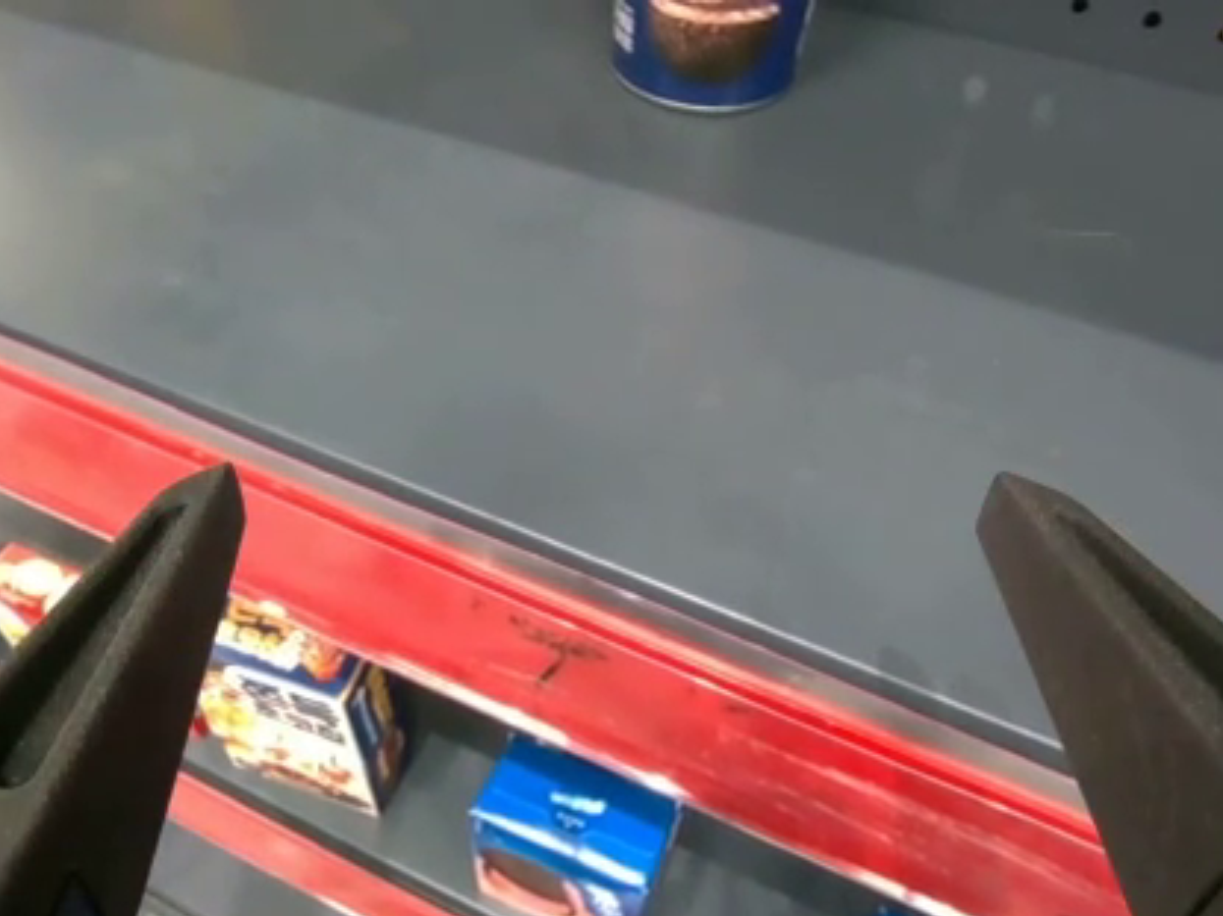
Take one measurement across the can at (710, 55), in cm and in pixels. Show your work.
True size ≈ 7.1 cm
Opposite edges: (614, 55), (800, 55)
Size in pixels = 800 − 614 = 186 px
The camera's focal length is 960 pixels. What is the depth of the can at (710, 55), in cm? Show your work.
Depth = focal length × true size / size in pixels = 960 × 7.1 / 186 = 36.6 cm
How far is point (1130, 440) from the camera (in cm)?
28.0
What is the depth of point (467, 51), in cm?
38.3
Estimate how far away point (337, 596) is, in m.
0.285
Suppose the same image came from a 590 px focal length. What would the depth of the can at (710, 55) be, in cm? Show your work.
Depth = focal length × true size / size in pixels = 590 × 7.1 / 186 = 22.5 cm
